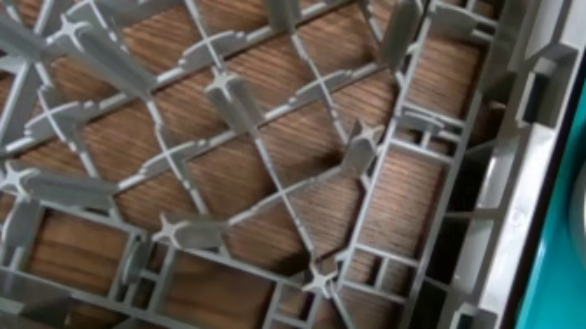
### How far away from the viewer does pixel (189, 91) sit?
about 11.6 inches

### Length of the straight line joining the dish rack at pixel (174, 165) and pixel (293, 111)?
about 2.5 inches

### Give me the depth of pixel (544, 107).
about 7.6 inches

